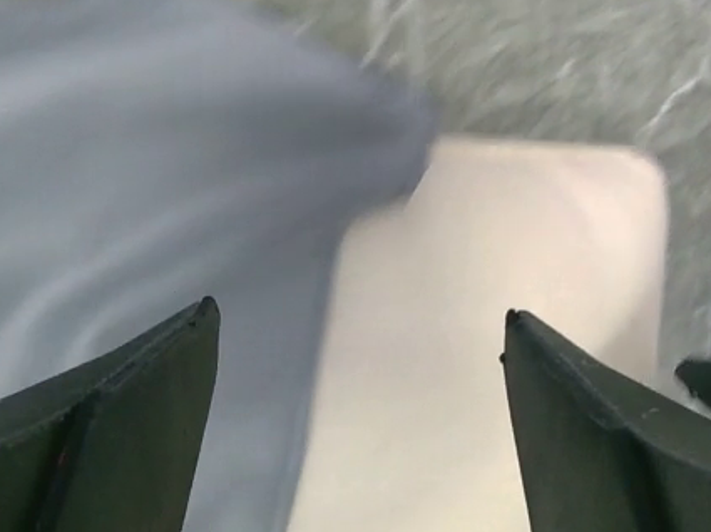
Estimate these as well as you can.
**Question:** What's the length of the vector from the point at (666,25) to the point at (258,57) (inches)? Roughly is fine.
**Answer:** 10 in

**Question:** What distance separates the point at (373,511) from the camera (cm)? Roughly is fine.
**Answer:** 27 cm

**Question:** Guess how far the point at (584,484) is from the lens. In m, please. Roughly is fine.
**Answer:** 0.09 m

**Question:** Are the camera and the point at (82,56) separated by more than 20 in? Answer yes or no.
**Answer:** No

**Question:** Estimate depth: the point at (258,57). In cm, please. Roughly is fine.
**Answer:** 31 cm

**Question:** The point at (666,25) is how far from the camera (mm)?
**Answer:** 384 mm

